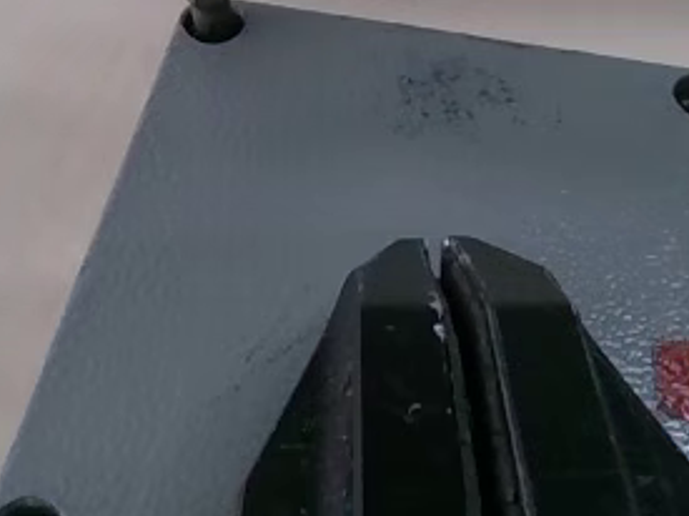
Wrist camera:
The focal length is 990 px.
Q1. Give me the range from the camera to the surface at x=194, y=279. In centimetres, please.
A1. 10.4 centimetres

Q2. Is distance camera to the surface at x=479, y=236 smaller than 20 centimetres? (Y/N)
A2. Y

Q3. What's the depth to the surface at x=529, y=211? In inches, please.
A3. 4.3 inches

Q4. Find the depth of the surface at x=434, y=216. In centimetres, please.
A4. 10.9 centimetres

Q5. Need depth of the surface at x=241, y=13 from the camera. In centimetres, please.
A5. 12.4 centimetres

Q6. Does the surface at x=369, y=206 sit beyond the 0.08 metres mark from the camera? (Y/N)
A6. Y

